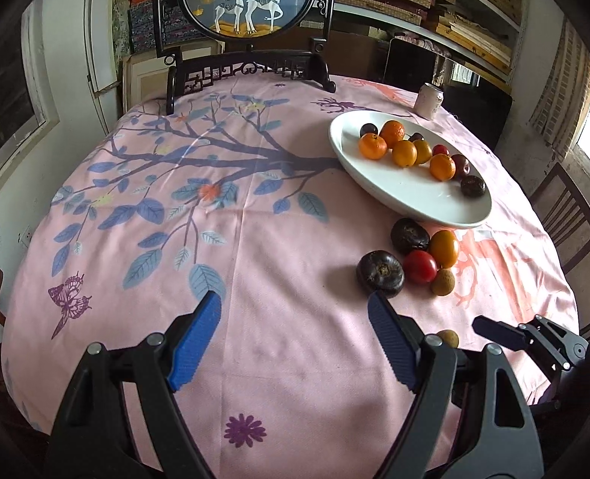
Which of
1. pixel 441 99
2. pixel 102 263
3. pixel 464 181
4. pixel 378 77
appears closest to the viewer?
pixel 102 263

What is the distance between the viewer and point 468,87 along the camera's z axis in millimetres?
1362

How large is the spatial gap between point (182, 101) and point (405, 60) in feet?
8.103

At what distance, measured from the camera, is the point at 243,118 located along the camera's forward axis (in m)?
0.337

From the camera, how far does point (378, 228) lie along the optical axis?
224 millimetres

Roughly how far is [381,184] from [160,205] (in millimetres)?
251

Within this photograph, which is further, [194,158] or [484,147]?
[484,147]

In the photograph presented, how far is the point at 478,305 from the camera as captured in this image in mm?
178

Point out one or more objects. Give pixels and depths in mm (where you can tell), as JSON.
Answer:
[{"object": "chair", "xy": [569, 222]}, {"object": "dark stand", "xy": [252, 64], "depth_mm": 411}, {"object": "white plate", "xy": [406, 188], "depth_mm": 261}]

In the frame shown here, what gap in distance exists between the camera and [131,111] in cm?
35.0

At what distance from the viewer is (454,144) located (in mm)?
379

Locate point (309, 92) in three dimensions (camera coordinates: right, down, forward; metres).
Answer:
(0.032, -0.330, 0.445)

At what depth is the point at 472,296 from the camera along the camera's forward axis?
0.605 feet

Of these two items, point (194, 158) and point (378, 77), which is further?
point (378, 77)

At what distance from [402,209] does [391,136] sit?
0.142 meters

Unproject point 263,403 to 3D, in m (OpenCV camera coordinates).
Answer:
(-0.021, 0.107, 0.123)

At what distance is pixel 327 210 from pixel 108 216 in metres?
0.246

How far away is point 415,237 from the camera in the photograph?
0.648 feet
